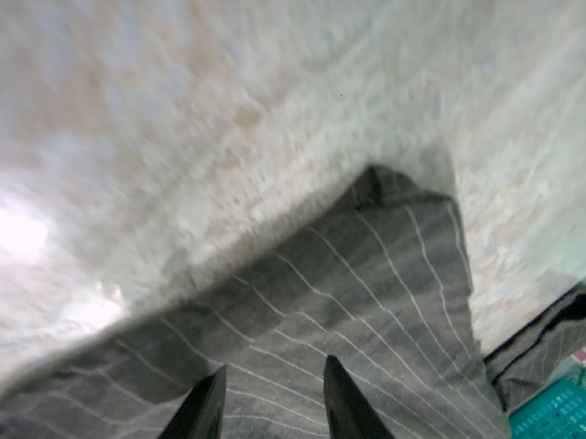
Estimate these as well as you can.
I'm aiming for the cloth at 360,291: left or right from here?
Right
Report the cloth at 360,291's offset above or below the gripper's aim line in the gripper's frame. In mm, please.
Up by 22 millimeters
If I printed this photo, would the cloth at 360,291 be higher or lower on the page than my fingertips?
Higher
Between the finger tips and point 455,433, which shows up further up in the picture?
The finger tips
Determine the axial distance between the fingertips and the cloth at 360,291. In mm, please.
Approx. 14 millimeters
